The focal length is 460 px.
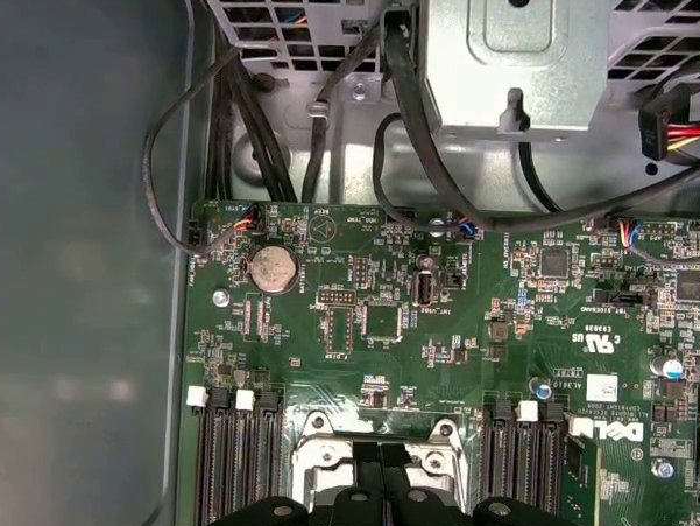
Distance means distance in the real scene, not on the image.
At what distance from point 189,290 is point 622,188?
206 millimetres

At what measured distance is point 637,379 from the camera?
0.20 m

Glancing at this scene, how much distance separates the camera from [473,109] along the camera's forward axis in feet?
0.41

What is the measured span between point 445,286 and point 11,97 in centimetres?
16.0

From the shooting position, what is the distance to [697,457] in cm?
19.7

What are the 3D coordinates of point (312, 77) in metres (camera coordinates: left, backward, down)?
(0.018, -0.220, -0.088)

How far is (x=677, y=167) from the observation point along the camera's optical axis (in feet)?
0.70

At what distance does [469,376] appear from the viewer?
20.1cm

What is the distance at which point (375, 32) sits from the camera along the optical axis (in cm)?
16.9

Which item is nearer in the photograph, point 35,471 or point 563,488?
point 35,471

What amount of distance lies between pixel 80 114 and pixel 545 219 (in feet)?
0.57

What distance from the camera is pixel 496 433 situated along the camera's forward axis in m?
0.20

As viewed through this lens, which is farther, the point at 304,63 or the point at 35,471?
the point at 304,63

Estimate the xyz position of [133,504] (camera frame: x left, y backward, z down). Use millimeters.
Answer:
(82, -171, 92)

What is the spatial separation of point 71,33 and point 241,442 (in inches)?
6.43

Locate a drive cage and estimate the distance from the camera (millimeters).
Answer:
(520, 51), 123 millimeters

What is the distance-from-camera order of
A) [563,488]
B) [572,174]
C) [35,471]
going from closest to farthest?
[35,471] < [563,488] < [572,174]

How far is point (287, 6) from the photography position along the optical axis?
163 millimetres
